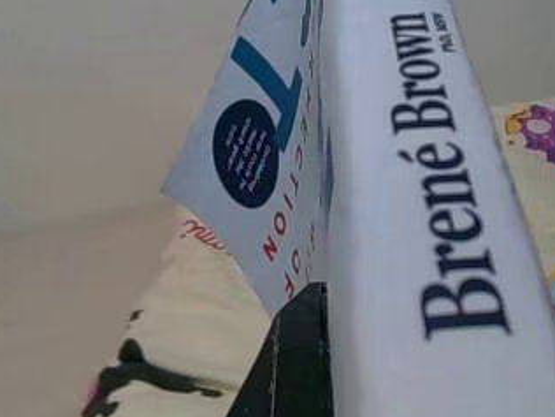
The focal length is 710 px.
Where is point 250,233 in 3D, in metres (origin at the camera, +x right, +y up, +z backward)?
(-0.008, -0.007, -0.210)

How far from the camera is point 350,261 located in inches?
2.71

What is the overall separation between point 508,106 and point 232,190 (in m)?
0.76

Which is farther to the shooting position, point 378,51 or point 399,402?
point 378,51

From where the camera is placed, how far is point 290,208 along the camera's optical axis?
19.2cm

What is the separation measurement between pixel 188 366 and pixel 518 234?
61.6 centimetres

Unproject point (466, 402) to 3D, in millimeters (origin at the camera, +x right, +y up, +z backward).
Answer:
(16, -16, -58)

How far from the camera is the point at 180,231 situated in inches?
34.07

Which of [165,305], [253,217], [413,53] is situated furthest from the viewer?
[165,305]

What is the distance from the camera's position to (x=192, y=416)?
56.5cm

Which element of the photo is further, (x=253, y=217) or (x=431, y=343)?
(x=253, y=217)

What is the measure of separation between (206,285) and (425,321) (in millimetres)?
713

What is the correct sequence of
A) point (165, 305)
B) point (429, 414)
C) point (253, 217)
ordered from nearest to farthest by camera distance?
point (429, 414) → point (253, 217) → point (165, 305)

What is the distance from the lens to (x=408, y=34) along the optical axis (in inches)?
3.40

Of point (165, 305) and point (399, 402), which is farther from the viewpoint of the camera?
point (165, 305)

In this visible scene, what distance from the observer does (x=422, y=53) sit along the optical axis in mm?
83

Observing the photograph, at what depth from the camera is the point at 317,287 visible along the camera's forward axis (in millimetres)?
97

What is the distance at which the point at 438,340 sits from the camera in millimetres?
62

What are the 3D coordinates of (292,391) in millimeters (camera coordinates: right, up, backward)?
(2, -20, -77)

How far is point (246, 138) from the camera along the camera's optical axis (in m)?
0.21
